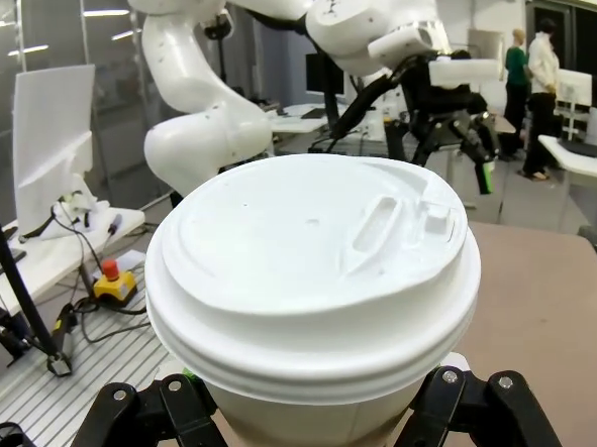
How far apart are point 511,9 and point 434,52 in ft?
19.74

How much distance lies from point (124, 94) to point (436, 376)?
12.829 feet

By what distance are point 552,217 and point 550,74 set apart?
1.67 meters

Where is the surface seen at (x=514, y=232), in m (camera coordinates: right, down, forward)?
(0.452, 0.016, 0.680)

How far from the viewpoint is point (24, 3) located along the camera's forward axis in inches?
81.30

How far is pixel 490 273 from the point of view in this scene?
1.842 feet

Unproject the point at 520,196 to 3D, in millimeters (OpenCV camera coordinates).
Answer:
(2124, -273, 3080)

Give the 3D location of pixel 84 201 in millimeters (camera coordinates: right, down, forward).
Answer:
(-670, -73, 1020)

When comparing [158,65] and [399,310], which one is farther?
[158,65]

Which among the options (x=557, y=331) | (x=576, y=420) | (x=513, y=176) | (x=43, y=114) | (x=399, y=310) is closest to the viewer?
(x=399, y=310)

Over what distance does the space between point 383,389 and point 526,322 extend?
500 mm

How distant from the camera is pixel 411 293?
0.219ft

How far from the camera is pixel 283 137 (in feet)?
7.46

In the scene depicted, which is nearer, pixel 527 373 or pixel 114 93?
pixel 527 373

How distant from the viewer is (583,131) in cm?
374.5

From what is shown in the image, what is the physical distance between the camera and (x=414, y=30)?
13.68 inches

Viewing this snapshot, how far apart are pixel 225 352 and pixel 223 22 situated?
2343 mm

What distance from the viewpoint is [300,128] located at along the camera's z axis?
214.5 centimetres

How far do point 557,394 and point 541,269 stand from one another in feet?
0.95

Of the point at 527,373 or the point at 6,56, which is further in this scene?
the point at 6,56

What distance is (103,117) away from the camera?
313.6 centimetres

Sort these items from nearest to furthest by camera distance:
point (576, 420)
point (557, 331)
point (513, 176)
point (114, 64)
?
1. point (576, 420)
2. point (557, 331)
3. point (114, 64)
4. point (513, 176)

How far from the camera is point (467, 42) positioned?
4.88m
